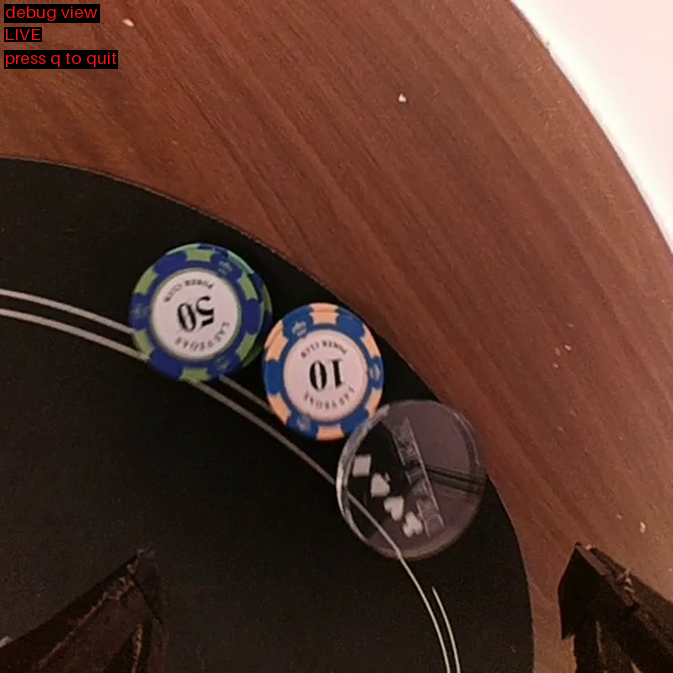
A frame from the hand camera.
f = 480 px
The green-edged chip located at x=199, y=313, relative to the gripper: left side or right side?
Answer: The green-edged chip located at x=199, y=313? left.
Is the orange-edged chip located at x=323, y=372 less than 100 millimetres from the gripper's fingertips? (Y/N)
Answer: Y.
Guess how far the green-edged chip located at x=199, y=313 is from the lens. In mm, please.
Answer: That's 137 millimetres.
